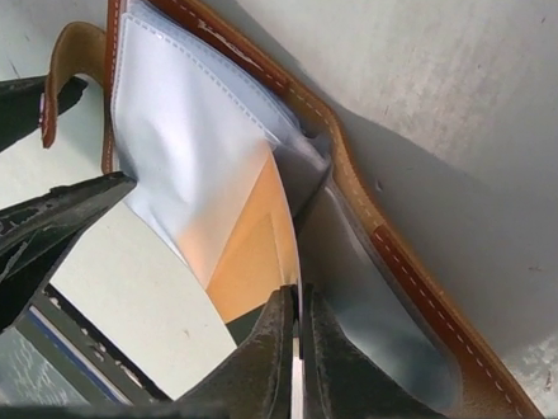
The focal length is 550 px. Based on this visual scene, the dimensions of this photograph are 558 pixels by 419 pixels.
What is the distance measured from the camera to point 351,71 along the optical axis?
0.12m

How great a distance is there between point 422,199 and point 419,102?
0.079ft

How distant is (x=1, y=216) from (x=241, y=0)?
98 millimetres

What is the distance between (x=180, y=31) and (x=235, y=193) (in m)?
0.04

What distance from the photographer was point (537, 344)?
12.6 centimetres

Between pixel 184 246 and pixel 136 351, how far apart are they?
155 mm

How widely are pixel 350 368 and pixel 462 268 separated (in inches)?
2.13

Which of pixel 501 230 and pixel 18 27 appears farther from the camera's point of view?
pixel 18 27

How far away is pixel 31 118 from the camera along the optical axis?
0.20m

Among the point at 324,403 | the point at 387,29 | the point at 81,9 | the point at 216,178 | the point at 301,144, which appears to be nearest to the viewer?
the point at 324,403

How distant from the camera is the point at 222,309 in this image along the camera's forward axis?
193 millimetres

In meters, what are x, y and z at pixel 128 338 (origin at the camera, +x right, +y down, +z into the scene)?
(-0.086, 0.075, 0.317)

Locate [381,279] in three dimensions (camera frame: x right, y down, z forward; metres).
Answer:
(0.025, 0.018, 0.134)

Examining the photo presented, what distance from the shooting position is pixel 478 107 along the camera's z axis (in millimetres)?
108

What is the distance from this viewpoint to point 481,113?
108 millimetres

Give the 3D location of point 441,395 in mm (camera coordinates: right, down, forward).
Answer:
(42, 48, 137)

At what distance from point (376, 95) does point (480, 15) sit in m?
0.03

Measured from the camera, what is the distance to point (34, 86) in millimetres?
186

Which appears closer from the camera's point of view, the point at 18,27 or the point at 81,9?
the point at 81,9

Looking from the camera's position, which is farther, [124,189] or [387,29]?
[124,189]

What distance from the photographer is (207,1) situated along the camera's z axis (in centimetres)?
14.2

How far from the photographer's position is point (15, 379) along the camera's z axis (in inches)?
24.91

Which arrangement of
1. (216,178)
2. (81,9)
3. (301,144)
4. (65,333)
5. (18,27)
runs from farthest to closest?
(65,333) > (18,27) > (81,9) > (216,178) > (301,144)
